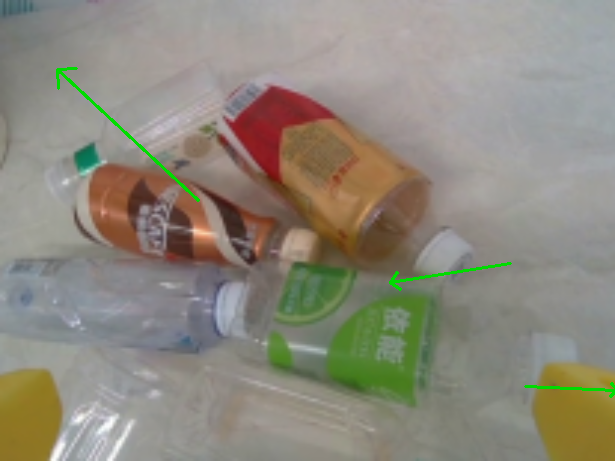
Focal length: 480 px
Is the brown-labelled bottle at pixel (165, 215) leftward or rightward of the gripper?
left

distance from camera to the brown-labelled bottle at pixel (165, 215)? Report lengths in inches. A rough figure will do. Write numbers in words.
twelve inches

